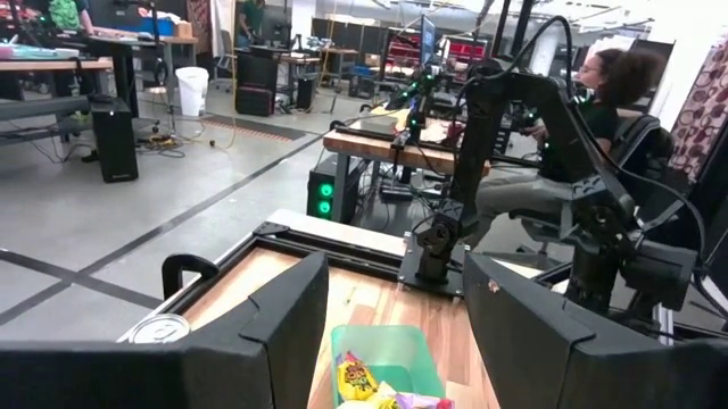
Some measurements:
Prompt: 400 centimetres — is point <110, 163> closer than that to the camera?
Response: Yes.

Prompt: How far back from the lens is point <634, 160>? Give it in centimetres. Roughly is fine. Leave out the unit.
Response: 175

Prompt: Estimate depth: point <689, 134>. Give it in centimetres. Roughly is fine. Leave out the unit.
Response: 298

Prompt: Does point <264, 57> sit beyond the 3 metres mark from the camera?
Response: Yes.

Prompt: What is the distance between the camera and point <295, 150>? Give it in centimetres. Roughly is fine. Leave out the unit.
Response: 442

